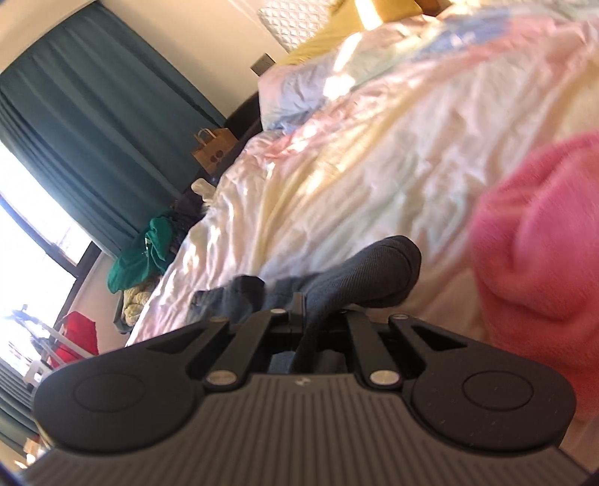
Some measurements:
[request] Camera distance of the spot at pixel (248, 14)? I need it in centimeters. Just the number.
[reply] 108
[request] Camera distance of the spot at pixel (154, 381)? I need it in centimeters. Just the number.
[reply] 5
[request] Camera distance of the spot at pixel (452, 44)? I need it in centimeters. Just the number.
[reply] 41
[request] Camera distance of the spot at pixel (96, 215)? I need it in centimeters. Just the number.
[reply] 134
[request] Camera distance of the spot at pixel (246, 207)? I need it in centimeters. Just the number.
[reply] 62
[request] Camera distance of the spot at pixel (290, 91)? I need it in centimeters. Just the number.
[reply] 84
